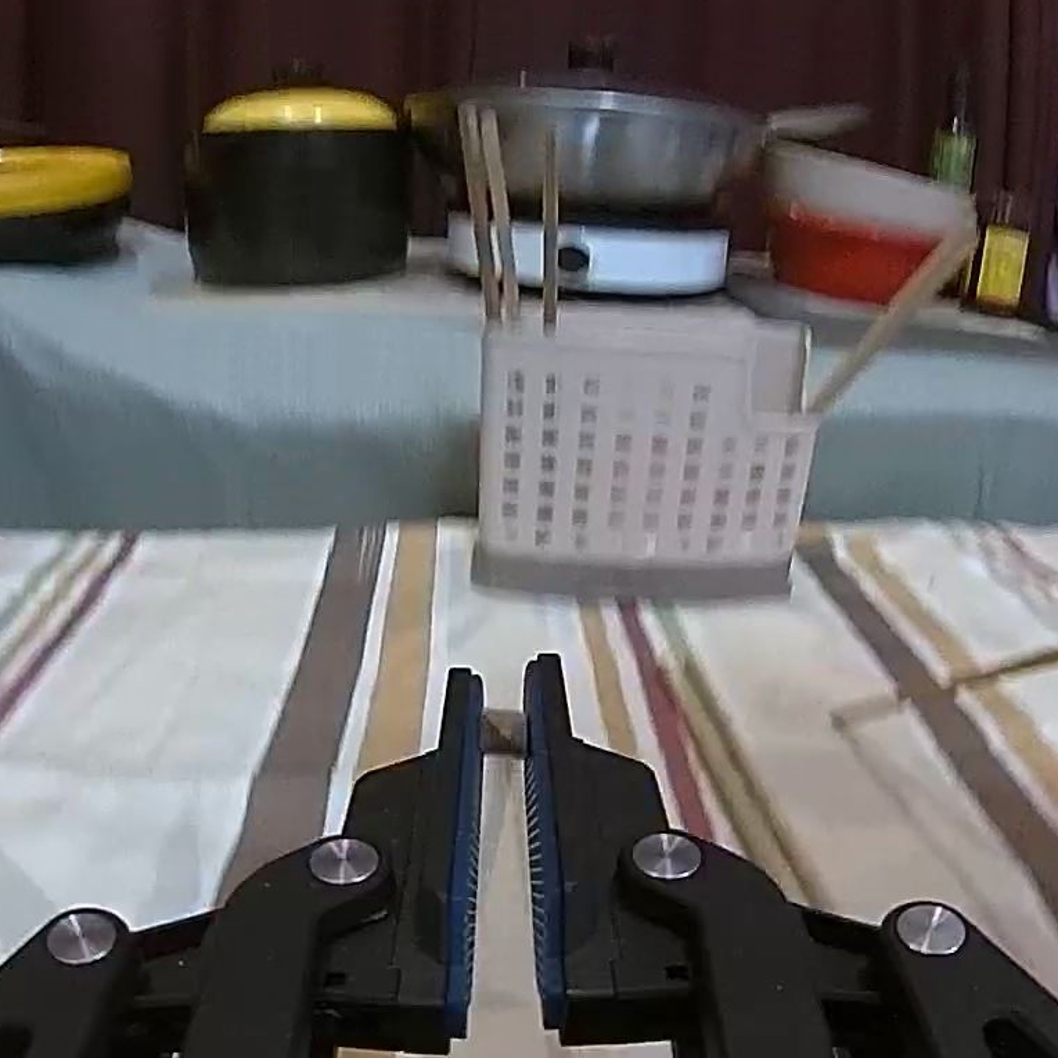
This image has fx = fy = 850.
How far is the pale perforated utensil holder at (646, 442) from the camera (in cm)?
46.7
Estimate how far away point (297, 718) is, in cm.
35.0
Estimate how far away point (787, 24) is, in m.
0.98
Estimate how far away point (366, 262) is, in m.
0.73
